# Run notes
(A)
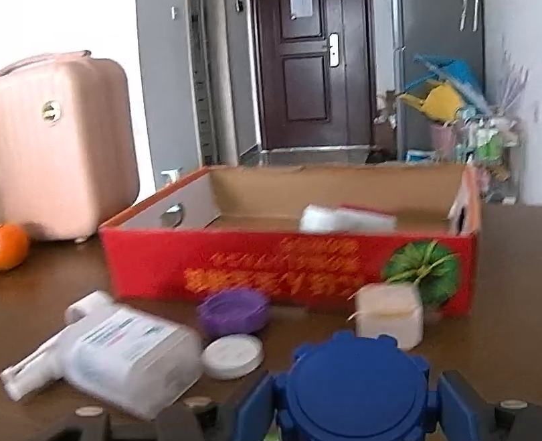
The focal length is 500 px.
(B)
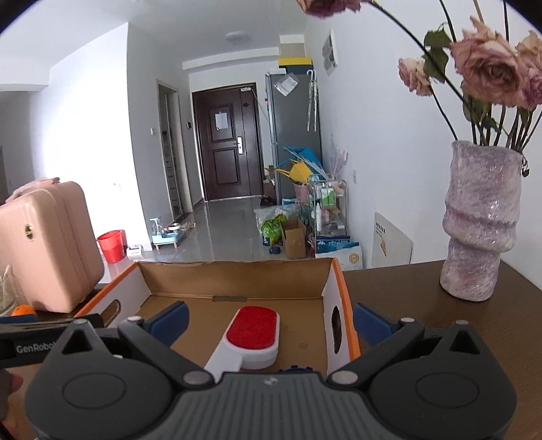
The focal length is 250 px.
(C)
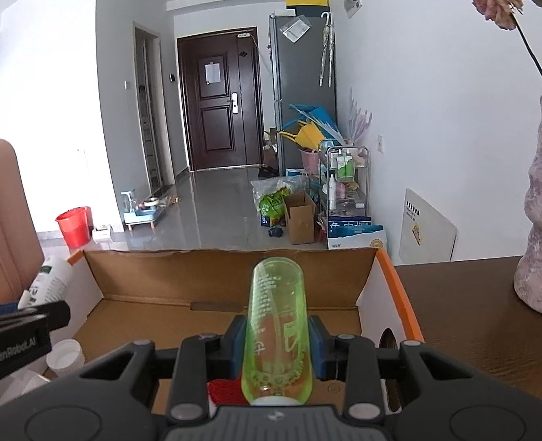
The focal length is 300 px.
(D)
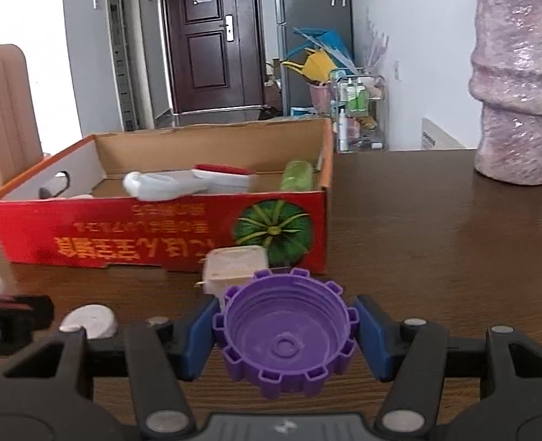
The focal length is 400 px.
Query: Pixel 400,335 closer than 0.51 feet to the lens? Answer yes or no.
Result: Yes
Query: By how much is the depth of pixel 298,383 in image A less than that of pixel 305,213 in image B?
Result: 7.3 feet
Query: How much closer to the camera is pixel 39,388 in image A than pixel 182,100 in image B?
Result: 10.6 feet
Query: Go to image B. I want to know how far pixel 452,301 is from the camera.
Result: Around 1.1 feet
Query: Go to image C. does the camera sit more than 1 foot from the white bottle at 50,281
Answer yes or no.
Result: No
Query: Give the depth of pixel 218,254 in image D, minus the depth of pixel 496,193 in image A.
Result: -5.6 feet
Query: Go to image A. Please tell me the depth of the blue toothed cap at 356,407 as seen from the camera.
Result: Around 0.4 feet
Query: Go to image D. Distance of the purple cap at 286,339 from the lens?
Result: Around 0.4 feet
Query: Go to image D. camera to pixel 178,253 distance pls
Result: Around 1.0 feet
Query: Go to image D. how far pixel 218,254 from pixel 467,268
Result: Around 0.7 feet
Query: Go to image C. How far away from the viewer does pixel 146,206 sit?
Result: Around 9.0 feet
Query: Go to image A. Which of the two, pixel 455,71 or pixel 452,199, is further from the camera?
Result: Pixel 455,71
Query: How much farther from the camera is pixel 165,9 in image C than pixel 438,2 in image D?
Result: 7.6 feet
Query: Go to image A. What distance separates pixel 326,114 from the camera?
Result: Around 16.0 feet
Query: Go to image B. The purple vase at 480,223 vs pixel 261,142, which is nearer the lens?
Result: The purple vase at 480,223
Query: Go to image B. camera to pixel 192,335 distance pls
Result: Around 1.1 feet
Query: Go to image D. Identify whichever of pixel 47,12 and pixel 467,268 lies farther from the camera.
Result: Pixel 47,12
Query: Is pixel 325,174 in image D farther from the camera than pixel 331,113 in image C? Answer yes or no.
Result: No
